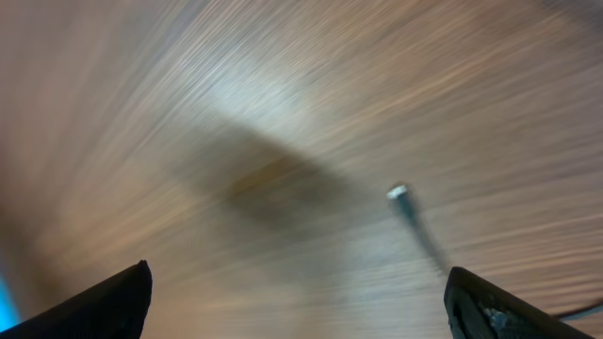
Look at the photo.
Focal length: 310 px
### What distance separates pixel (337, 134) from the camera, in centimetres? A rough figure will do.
Pixel (337, 134) sits about 25 cm away.

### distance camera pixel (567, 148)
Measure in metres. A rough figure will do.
Roughly 0.19 m.

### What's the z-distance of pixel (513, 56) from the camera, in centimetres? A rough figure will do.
18 cm, roughly.

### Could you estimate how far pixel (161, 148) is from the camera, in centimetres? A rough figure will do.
The camera is 36 cm from pixel (161, 148).

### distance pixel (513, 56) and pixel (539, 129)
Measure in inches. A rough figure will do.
Around 2 in, point to point.

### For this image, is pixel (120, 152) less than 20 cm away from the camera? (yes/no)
No.

